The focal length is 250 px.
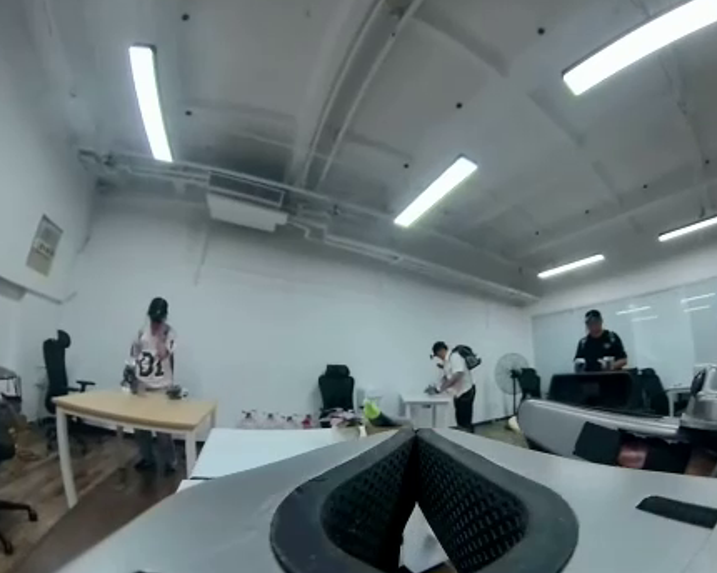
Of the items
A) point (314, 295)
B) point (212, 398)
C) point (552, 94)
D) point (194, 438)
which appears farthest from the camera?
point (314, 295)

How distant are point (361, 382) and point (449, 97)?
146.81 inches

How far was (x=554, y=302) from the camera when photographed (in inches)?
179.48

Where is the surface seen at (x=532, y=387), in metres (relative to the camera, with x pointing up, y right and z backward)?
(-1.904, 3.240, -3.799)

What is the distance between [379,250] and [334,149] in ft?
4.86

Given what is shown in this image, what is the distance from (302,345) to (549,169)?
417.5 centimetres

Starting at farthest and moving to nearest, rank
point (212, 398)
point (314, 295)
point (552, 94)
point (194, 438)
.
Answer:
point (314, 295), point (212, 398), point (552, 94), point (194, 438)

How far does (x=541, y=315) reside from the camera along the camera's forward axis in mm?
4777

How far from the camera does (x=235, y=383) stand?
3.05 meters

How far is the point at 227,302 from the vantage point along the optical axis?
10.782 ft

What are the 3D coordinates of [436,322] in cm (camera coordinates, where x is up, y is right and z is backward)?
(-63.2, 136.0, -425.9)

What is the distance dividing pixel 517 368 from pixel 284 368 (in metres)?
4.04

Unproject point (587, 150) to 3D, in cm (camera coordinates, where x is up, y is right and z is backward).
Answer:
(181.4, 275.6, -217.4)

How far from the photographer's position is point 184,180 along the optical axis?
285.2cm

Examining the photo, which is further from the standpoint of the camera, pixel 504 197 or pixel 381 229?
pixel 381 229

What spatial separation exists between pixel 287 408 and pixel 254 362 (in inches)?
29.79

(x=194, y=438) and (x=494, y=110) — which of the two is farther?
(x=494, y=110)

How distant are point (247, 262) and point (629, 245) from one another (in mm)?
6853

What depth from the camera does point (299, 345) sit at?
11.279ft

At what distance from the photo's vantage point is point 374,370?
3.67m

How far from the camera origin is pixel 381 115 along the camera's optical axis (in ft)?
8.09

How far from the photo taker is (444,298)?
4.44m

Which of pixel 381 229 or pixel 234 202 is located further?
pixel 381 229
